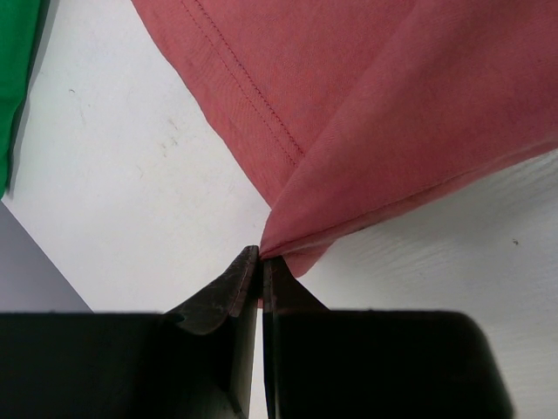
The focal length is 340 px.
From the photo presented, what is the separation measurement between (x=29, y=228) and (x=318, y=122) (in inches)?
12.56

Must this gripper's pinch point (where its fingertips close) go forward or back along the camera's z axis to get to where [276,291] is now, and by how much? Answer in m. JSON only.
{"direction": "back", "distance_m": 0.056}

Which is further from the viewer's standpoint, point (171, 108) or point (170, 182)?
point (170, 182)

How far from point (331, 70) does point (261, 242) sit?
7.4cm

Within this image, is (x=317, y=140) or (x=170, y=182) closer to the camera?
(x=317, y=140)

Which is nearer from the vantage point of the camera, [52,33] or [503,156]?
[503,156]

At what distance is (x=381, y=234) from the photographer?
0.153 meters

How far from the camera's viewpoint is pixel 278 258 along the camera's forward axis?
0.127m

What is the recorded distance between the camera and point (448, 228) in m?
0.137

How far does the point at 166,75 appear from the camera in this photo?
17.1cm

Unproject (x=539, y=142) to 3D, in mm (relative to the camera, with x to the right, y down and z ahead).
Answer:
(86, -24, 110)

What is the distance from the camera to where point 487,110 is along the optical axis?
0.113 meters

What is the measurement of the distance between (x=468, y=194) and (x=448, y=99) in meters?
0.037

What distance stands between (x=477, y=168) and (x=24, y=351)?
0.438ft

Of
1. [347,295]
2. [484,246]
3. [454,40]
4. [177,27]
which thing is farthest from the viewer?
[347,295]

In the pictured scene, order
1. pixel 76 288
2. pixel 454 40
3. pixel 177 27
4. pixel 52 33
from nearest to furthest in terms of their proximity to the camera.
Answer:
1. pixel 454 40
2. pixel 177 27
3. pixel 52 33
4. pixel 76 288

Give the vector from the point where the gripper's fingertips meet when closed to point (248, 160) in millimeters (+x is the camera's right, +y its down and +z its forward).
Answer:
(-8, -44, 19)

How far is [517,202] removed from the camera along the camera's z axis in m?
0.122

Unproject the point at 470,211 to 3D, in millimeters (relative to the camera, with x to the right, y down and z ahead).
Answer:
(75, -1, 130)

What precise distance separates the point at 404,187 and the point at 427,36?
5.2 cm

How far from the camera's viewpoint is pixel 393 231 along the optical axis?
14.9 centimetres

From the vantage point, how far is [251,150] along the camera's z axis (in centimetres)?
16.6

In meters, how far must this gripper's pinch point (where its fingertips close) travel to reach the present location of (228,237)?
0.055

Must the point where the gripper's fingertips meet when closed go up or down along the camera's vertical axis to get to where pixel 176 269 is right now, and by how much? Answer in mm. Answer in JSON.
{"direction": "down", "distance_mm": 21}

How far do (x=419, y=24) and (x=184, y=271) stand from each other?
0.638ft

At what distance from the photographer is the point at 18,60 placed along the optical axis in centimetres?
20.5

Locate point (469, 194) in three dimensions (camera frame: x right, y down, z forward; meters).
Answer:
(0.073, -0.008, 0.128)
